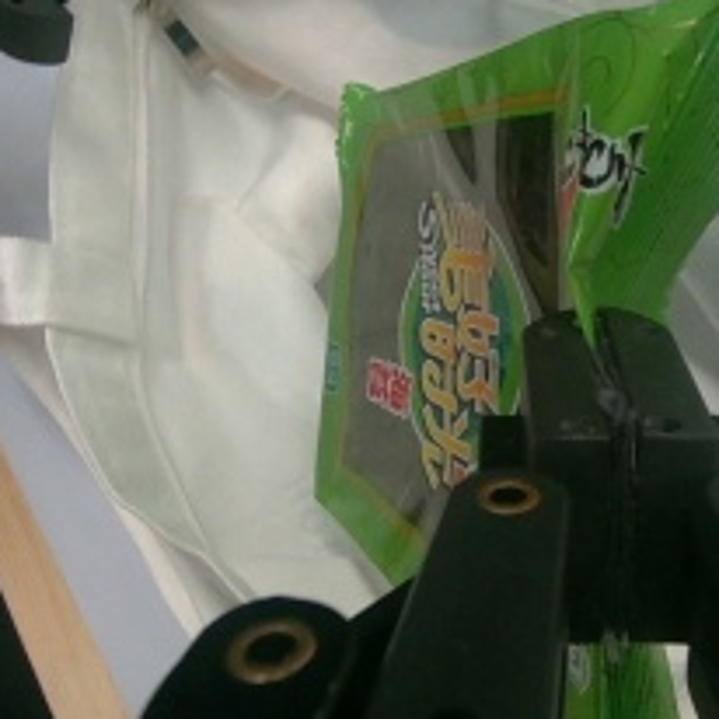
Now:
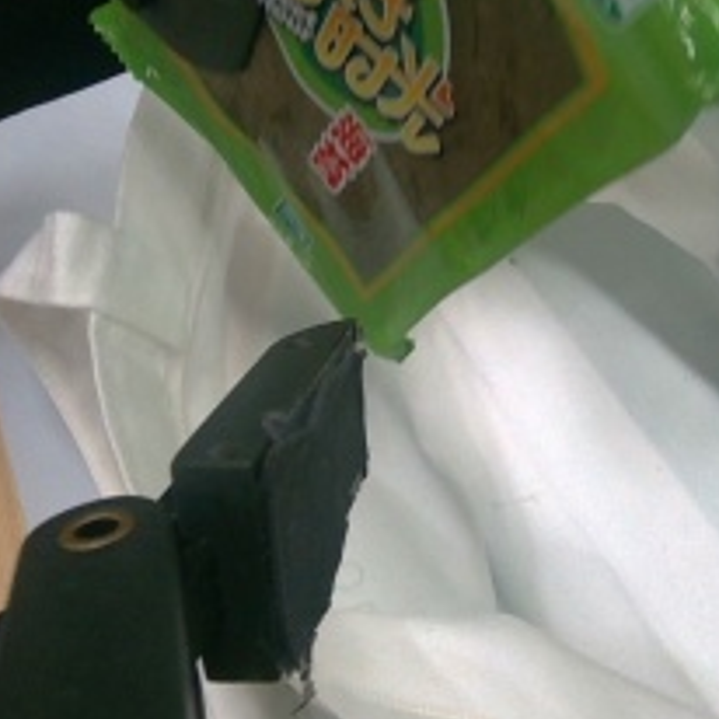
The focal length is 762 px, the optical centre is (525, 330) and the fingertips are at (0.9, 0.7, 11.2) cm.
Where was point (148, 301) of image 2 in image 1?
[96, 308]
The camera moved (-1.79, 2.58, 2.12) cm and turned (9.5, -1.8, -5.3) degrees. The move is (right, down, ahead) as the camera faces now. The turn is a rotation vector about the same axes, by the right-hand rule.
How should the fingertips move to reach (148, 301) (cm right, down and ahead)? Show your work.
Same point in image 1: (96, 308)
Lens distortion: small
Corrected for the turn = (96, 308) rotated by (-9.5, 1.8, 5.3) degrees = (123, 396)
Shift in y = 396 - 301 = 95 px
Pixels from centre = 396 - 330 = 66 px
Depth = (focal length * move down - pixels from centre * move ahead) / shift = (762 * 2.58 - 66 * 2.12) / 95 = (1965.96 - 139.92) / 95 = 1826.04 / 95 = 19.2 cm
Right of the camera = (x - centre x) * depth / focal length = (148 - 525) * 19.2 / 762 = -9.5 cm
Down from the camera = (y - centre y) * depth / focal length = (301 - 330) * 19.2 / 762 = -0.7 cm
Offset = (right, down, depth) - fingertips = (-9.5, -0.7, 19.2) - (0.9, 0.7, 11.2) = (-10.4, -1.4, 8.0) cm
Between the fingers? no
